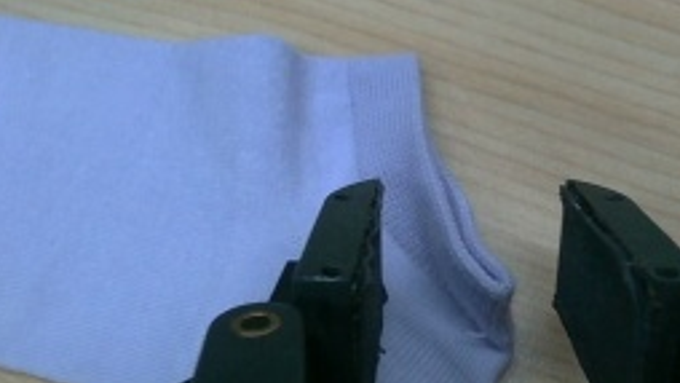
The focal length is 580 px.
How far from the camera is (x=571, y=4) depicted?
5.56 inches

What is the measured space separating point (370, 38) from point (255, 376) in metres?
0.105

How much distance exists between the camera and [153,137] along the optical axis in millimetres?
144

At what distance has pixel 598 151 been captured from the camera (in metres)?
0.123

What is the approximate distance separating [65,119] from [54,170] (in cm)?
1.4

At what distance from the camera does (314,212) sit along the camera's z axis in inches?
5.04

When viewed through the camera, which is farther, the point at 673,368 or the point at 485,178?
the point at 485,178

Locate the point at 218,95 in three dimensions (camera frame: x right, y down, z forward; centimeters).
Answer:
(-2.9, -2.3, 14.7)

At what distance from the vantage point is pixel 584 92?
0.425 ft

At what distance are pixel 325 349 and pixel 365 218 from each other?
21mm

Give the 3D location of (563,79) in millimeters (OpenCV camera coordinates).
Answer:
(53, -27, 132)

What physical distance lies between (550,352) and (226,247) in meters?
0.070

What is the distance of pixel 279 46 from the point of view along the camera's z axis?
0.488 feet

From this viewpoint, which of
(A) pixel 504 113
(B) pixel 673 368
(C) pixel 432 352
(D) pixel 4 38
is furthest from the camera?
(D) pixel 4 38

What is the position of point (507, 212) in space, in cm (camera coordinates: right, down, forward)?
(3.6, 0.5, 12.1)

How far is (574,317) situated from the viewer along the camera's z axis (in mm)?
96

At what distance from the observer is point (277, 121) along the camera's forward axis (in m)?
0.141

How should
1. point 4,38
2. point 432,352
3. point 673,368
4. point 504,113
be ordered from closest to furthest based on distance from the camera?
point 673,368 → point 432,352 → point 504,113 → point 4,38

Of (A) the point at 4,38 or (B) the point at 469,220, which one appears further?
(A) the point at 4,38

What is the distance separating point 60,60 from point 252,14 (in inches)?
1.94

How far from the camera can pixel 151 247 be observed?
13.0 cm
